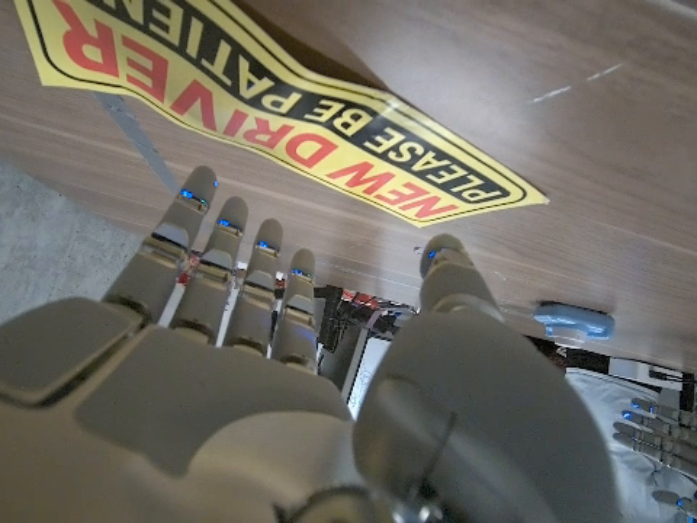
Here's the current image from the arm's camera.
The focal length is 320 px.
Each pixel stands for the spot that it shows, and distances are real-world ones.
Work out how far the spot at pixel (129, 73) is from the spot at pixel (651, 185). 0.258 meters.
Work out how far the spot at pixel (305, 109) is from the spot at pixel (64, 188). 0.462 meters.
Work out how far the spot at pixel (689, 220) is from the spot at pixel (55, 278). 0.736 meters.
